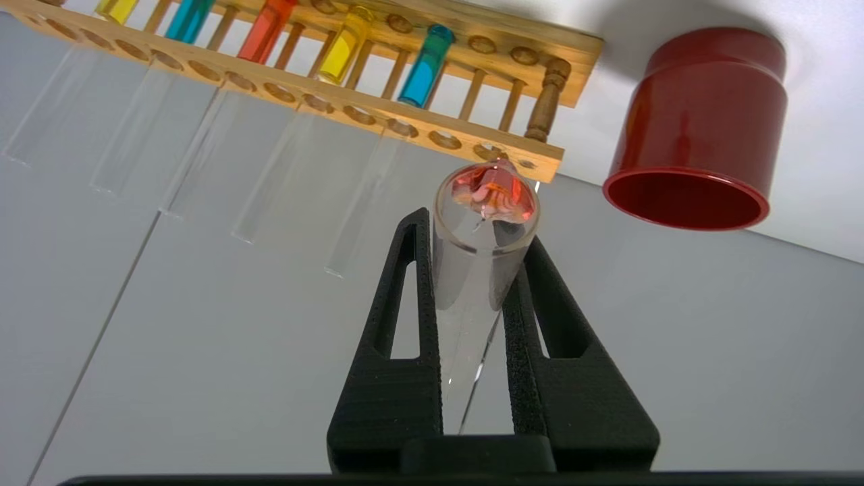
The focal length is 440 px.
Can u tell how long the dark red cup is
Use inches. 4.5 inches.
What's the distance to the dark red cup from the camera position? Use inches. 8.4 inches.
